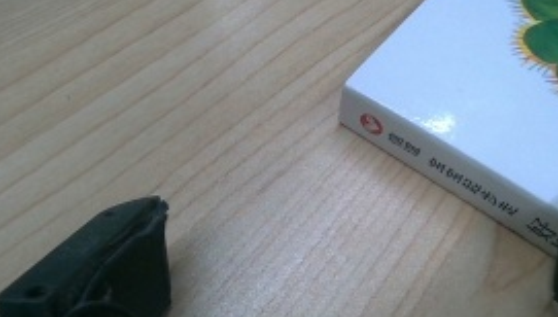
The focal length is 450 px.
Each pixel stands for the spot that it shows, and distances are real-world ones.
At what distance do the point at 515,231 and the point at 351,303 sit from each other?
0.045 meters

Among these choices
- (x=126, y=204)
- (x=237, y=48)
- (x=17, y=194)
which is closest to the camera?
(x=126, y=204)

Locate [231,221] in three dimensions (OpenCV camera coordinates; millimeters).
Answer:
(-11, 16, 110)

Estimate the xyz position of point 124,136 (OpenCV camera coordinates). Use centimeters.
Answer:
(-4.1, -0.6, 12.4)

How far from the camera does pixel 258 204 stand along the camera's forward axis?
112 millimetres

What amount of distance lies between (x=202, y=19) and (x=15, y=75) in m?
0.057

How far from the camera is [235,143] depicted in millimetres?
123

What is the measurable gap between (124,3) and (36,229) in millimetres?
79

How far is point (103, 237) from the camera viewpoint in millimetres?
72

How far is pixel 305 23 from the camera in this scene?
14.6 cm

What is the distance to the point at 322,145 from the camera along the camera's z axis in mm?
121

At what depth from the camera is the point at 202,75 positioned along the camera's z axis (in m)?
0.135

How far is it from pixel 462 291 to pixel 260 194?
0.177 ft

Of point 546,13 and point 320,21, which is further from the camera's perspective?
point 320,21

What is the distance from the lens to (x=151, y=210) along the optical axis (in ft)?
0.274

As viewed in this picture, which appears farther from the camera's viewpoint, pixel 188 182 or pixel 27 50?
pixel 27 50

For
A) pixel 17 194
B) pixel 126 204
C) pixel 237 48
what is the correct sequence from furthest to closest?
pixel 237 48
pixel 17 194
pixel 126 204

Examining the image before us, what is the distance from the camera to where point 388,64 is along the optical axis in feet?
0.377

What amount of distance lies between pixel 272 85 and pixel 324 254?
0.053m

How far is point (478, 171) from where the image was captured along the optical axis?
0.331 feet

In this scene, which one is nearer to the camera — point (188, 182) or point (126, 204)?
point (126, 204)

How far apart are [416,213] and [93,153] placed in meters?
0.085

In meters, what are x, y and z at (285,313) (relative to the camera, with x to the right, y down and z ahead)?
(0.001, 0.035, 0.098)
